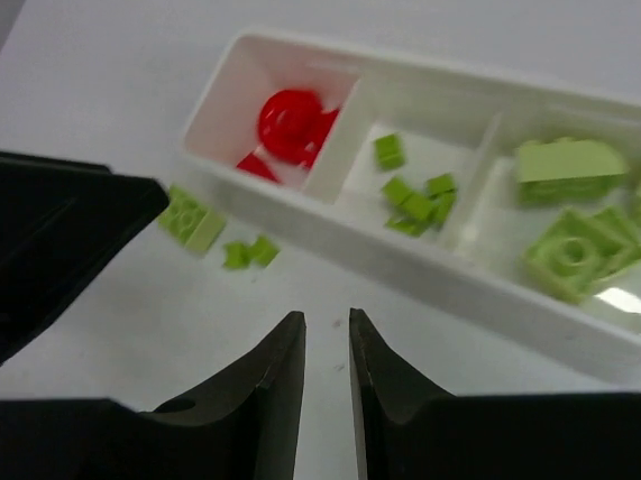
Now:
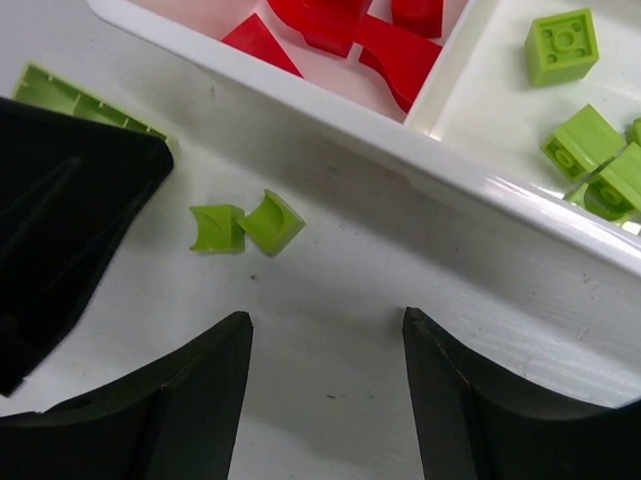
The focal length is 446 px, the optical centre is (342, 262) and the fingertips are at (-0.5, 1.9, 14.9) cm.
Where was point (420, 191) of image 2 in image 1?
[327, 228]
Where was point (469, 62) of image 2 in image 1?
[354, 163]
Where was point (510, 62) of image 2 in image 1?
[372, 160]
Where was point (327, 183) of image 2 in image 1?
[291, 229]
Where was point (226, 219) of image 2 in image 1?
[237, 249]
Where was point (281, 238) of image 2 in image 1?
[263, 256]
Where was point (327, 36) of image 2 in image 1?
[287, 158]
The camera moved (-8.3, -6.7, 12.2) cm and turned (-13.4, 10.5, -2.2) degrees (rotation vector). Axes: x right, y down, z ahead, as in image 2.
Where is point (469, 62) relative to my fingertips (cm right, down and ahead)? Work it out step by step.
Same point in image 1: (354, 163)
Lens distortion: small
Corrected for the turn = (354, 163) rotated by (13.4, -10.5, 2.2) degrees = (275, 42)
Parallax in x = 275 - 469 = -194 px
Pixels from centre = 275 - 342 = -67 px
Depth = (focal length · move right - pixels from centre · move ahead) / parallax = (446 · (-8.3) - (-67) · 12.2) / (-194) = (-3701.8 - (-817.4)) / (-194) = -2884.4 / (-194) = 14.9 cm
Right of the camera = (x - centre x) · depth / focal length = (469 - 342) · 14.9 / 446 = 4.2 cm
Down from the camera = (y - centre y) · depth / focal length = (62 - 262) · 14.9 / 446 = -6.7 cm
Offset = (right, down, depth) - fingertips = (4.2, -6.7, 14.9) - (-0.5, 1.9, 14.9) = (4.7, -8.6, 0.0) cm
Is that point where the fingertips would close? no
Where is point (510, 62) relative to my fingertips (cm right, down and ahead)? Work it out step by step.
Same point in image 1: (372, 160)
Lens distortion: small
Corrected for the turn = (372, 160) rotated by (13.4, -10.5, 2.2) degrees = (295, 41)
Parallax in x = 295 - 510 = -215 px
Pixels from centre = 295 - 342 = -47 px
Depth = (focal length · move right - pixels from centre · move ahead) / parallax = (446 · (-8.3) - (-47) · 12.2) / (-215) = (-3701.8 - (-573.4)) / (-215) = -3128.4 / (-215) = 14.6 cm
Right of the camera = (x - centre x) · depth / focal length = (510 - 342) · 14.6 / 446 = 5.5 cm
Down from the camera = (y - centre y) · depth / focal length = (62 - 262) · 14.6 / 446 = -6.5 cm
Offset = (right, down, depth) - fingertips = (5.5, -6.5, 14.6) - (-0.5, 1.9, 14.9) = (6.0, -8.4, -0.3) cm
Is that point where the fingertips would close? no
